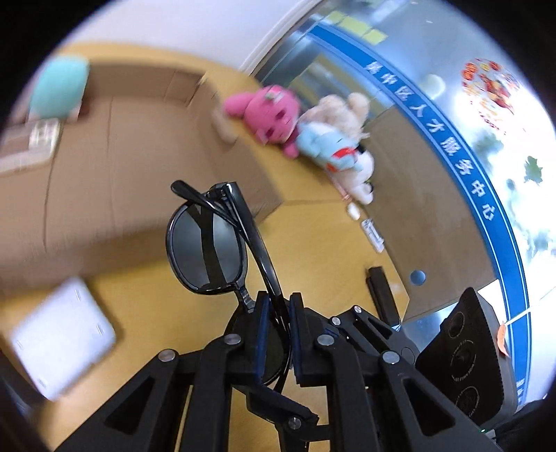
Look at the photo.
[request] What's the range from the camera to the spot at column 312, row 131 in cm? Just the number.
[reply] 51.0
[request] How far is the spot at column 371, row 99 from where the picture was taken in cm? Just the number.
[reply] 58.5
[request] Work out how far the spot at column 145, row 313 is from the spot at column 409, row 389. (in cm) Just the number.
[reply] 21.1
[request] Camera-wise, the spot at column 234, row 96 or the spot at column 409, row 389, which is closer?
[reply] spot at column 409, row 389
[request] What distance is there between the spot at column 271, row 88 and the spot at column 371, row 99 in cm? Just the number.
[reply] 42.4
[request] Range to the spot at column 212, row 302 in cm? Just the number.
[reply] 22.3
